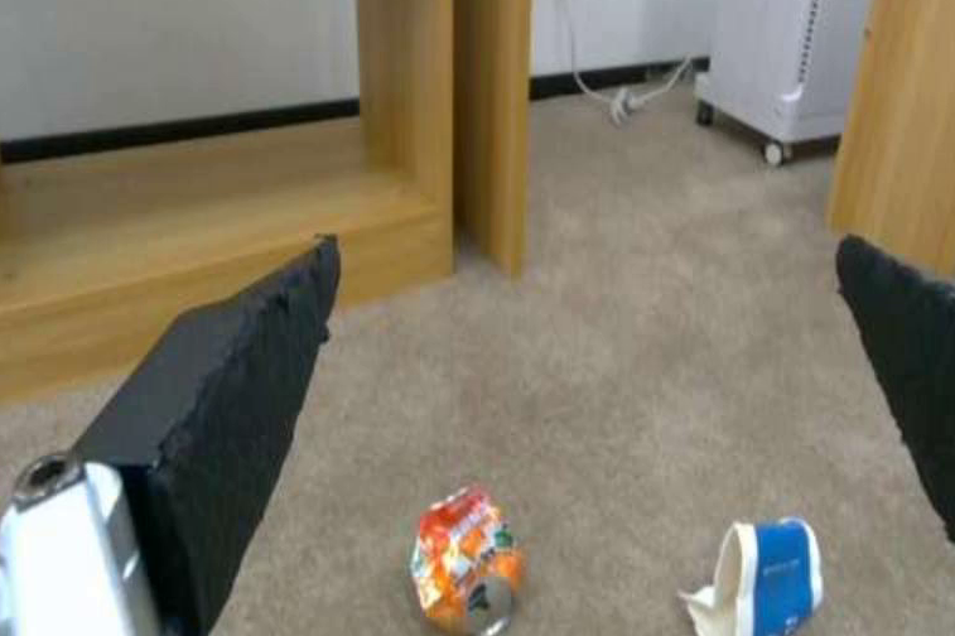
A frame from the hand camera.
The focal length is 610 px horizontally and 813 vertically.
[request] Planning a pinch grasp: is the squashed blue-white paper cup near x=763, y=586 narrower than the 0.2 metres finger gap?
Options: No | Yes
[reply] Yes
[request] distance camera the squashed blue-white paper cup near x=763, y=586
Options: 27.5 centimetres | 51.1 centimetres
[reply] 51.1 centimetres
